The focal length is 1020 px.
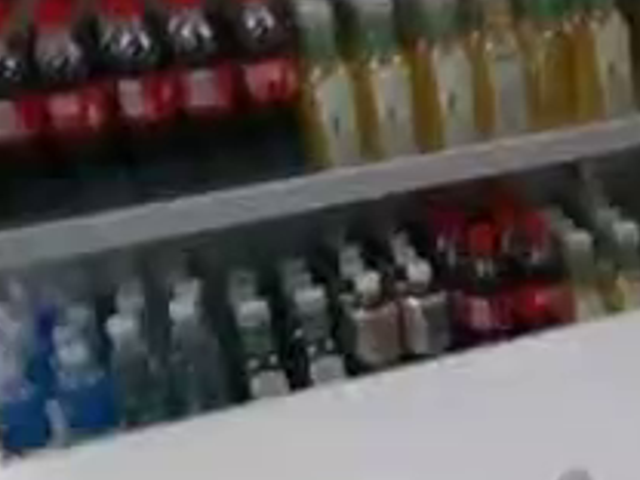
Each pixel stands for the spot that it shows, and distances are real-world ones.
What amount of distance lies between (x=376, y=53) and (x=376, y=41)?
14mm

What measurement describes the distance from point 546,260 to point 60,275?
659mm

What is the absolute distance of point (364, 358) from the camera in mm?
1306

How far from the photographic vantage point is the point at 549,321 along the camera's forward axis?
4.349ft

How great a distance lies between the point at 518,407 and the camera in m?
0.45

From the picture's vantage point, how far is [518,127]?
1272 mm

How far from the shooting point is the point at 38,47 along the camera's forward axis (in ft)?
3.91

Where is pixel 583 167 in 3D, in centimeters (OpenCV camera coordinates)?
(39.7, -11.0, 149.8)

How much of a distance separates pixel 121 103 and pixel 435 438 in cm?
84.9

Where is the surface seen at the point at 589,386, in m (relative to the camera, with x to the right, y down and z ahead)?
(0.124, 0.067, 0.454)

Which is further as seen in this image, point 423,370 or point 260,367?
point 260,367

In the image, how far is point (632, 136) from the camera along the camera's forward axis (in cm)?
127.6

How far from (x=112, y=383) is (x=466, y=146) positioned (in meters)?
0.51

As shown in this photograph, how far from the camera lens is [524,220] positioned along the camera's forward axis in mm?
1324

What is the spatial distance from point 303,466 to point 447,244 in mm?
926

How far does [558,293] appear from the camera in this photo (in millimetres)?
1317

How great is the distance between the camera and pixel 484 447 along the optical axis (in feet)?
1.38

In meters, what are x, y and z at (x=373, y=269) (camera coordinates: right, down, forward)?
(0.076, 0.039, 1.350)

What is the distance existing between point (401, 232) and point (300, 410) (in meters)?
0.97

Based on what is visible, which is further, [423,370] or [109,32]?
[109,32]

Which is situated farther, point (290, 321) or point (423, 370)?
point (290, 321)
